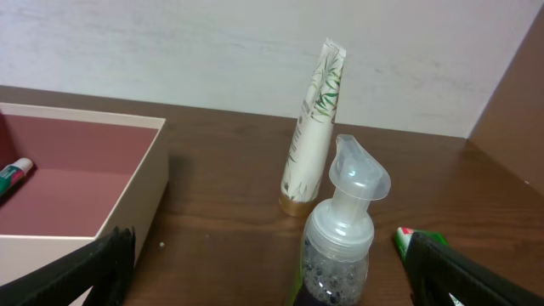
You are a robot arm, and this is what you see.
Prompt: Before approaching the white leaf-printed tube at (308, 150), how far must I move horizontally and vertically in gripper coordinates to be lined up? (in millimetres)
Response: 42 right / 53 down

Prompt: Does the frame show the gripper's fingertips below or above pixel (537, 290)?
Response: above

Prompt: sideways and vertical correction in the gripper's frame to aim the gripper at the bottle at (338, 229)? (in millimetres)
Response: 41 right / 40 down

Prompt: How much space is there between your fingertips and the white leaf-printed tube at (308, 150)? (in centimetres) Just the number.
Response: 21.6

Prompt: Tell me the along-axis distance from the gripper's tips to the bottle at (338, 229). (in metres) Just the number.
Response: 0.060

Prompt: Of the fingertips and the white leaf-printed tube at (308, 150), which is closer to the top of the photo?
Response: the white leaf-printed tube at (308, 150)

